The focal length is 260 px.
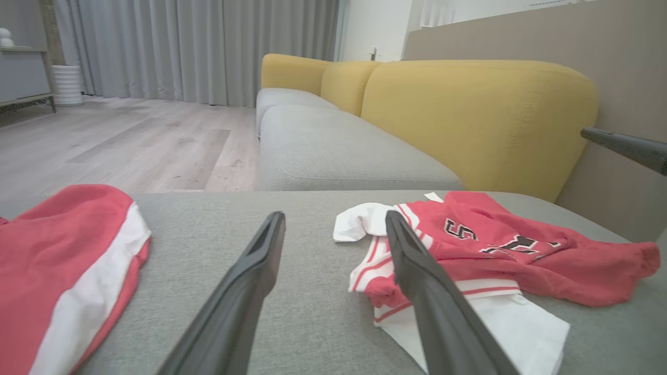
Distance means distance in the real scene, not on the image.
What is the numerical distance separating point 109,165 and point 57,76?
1.730 meters

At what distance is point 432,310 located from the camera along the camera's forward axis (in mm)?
66

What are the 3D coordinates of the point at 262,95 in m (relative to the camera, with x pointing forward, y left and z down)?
(2.081, 0.585, -0.855)

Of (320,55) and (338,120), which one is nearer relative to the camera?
(338,120)

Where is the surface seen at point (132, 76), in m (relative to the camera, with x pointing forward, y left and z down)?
(2.867, 2.349, -1.427)

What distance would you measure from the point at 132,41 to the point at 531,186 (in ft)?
12.689

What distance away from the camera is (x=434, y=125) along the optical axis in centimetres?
93.0

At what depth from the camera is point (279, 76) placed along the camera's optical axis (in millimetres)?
2518

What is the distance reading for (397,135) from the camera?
117.7 centimetres

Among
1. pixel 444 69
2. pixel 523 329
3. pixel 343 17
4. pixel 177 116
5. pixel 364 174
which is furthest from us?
pixel 343 17

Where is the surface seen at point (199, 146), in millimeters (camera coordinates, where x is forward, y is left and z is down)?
(1692, 896, -355)

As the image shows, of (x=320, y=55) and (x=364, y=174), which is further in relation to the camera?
(x=320, y=55)

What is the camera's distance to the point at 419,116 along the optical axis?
1.023m

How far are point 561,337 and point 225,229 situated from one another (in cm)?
32.4

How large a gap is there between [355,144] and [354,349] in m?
0.658

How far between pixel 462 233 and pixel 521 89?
22.32 inches

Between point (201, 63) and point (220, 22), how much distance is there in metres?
0.509

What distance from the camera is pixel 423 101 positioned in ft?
3.284

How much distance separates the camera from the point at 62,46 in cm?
231.4

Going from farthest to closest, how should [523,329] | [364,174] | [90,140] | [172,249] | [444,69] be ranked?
1. [90,140]
2. [444,69]
3. [364,174]
4. [172,249]
5. [523,329]

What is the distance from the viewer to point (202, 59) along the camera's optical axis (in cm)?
297.8

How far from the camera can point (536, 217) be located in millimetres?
441

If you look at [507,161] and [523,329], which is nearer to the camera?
[523,329]
